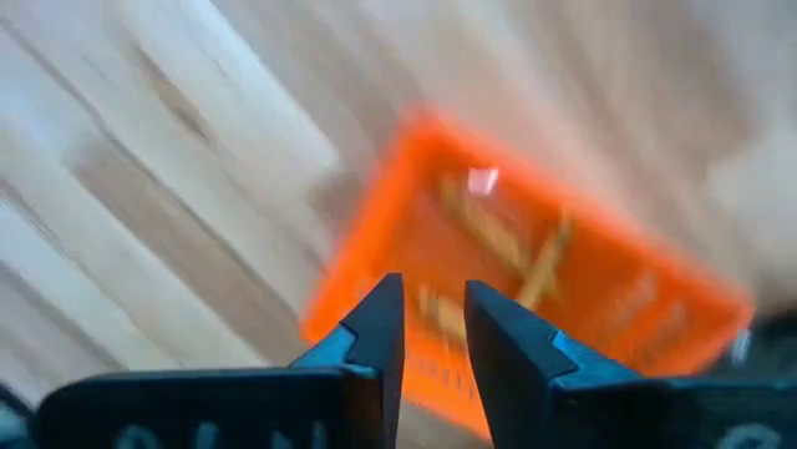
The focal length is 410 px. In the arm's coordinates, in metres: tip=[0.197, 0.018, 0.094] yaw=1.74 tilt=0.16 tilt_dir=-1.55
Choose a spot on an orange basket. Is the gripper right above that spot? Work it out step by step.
Orange basket: pixel (635, 301)
Where the gripper would land: (459, 195)
Offset right in the image ≈ 0.092 m
Offset up in the image ≈ -0.051 m
Image right, in the arm's axes = (cos(yaw), sin(yaw)) = (cos(1.74), sin(1.74)) = (-0.168, 0.986)
Image up, in the arm's axes = (-sin(yaw), cos(yaw)) = (-0.986, -0.168)
Move = offset right × image right + offset up × image up = 0.092 × (-0.168, 0.986) + (-0.051) × (-0.986, -0.168) = (0.035, 0.099) m
Target = tip + move = (0.197, 0.018) + (0.035, 0.099) = (0.232, 0.117) m
Length of the move = √(0.035² + 0.099²) = 0.105 m
Lined up (within 0.02 m)? 0.105 ≥ 0.02, so no
